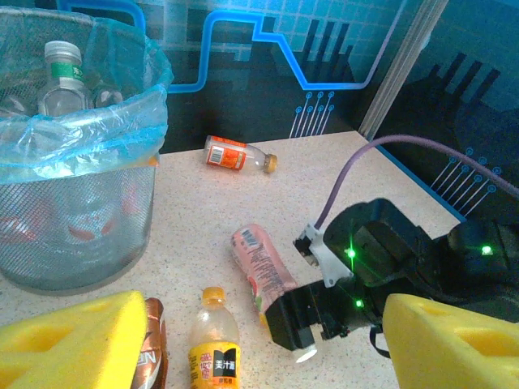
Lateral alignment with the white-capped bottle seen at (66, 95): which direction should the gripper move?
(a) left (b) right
a
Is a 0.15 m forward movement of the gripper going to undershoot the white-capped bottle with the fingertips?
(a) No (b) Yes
b
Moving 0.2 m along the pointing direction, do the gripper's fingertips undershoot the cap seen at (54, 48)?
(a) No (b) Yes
b
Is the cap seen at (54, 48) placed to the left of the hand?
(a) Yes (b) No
a
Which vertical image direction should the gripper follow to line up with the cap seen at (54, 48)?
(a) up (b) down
a
